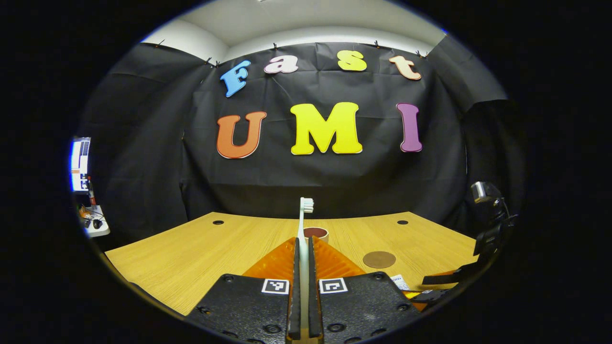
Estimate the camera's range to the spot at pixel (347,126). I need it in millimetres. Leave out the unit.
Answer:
678
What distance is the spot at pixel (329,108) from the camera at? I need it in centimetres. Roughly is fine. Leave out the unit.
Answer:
69
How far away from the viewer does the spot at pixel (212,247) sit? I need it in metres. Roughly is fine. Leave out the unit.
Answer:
0.36
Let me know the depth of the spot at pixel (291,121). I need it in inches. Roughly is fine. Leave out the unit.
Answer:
28
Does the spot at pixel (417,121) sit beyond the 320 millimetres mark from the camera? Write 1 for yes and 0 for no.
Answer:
1
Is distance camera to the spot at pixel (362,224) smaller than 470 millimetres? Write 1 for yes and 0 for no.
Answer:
0
